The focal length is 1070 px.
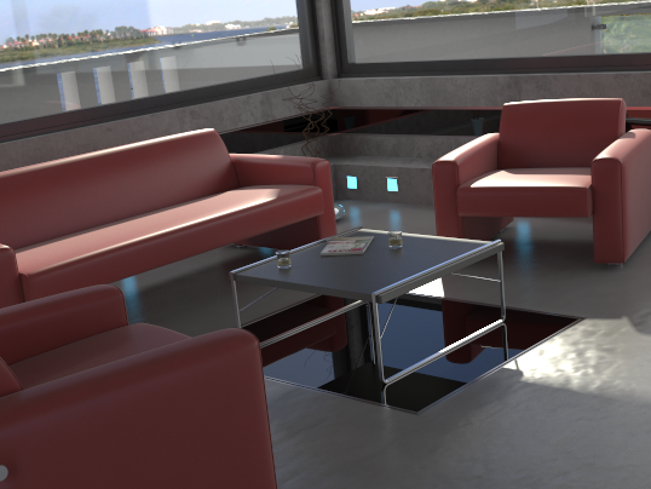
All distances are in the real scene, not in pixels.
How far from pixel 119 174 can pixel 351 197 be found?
8.91ft

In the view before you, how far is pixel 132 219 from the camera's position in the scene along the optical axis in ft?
21.6

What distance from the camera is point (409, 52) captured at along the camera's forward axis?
9026 mm

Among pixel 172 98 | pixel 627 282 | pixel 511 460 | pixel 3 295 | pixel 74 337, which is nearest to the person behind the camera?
pixel 511 460

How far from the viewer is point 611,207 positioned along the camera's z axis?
6.18 metres

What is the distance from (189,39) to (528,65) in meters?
2.63

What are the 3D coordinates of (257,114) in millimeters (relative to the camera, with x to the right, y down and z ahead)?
(-561, -1067, 8840)

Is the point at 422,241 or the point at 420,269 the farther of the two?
the point at 422,241

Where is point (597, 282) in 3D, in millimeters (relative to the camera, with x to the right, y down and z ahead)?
(1536, 216, 6063)

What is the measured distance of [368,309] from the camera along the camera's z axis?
19.7 ft

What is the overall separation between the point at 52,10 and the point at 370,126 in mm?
2947

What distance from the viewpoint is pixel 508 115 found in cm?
719

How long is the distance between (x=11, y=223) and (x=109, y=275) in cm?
86

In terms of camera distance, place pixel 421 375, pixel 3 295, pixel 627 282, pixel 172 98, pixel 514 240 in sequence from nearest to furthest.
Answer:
pixel 421 375
pixel 3 295
pixel 627 282
pixel 514 240
pixel 172 98

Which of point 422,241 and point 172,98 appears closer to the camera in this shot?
point 422,241

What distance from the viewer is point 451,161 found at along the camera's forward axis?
6.57m

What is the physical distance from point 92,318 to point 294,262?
1.43 meters

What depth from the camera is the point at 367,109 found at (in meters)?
9.23

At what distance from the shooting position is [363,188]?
896cm

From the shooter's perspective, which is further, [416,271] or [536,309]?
[536,309]

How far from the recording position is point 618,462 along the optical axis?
387cm

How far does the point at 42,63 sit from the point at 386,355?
3.66 metres

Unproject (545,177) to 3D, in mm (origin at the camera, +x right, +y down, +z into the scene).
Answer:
(1329, -406, 6505)
